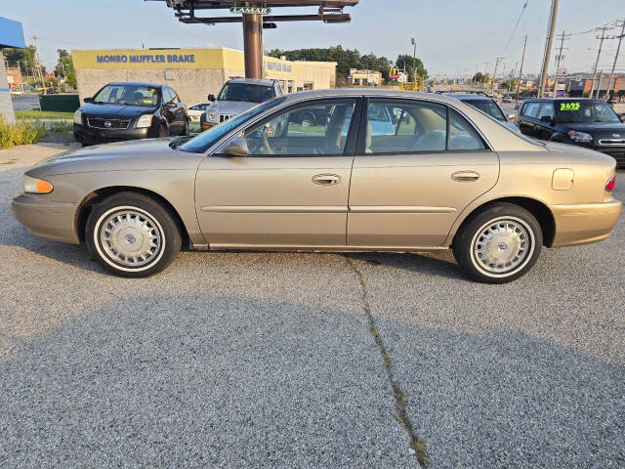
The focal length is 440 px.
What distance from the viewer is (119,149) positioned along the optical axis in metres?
4.10

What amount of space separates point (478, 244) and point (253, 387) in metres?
2.39

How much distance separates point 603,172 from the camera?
12.6ft

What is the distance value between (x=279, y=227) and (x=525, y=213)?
83.6 inches

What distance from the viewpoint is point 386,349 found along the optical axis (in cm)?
291

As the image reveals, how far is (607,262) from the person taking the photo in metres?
4.59

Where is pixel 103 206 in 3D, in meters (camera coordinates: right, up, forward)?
(-1.79, 0.24, 3.80)

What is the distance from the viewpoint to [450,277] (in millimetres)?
4121

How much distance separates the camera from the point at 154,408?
2.32 meters

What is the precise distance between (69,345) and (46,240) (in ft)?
8.07

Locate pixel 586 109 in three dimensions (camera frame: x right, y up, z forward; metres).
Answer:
(6.69, 3.04, 10.87)

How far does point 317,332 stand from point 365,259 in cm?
154

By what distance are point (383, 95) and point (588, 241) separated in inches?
89.4

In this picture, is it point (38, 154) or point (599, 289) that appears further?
point (38, 154)

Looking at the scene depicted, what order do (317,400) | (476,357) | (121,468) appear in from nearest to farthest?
(121,468) < (317,400) < (476,357)

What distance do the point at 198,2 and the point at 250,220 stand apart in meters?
17.8

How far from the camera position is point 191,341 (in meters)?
2.95

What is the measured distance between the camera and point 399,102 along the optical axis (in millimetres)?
3900

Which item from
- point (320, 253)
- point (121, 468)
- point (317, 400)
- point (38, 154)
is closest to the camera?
point (121, 468)

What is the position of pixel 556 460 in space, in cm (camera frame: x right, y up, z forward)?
(112, -104, 204)

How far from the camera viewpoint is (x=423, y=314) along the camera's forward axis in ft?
11.2

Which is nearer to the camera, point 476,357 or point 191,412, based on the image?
point 191,412
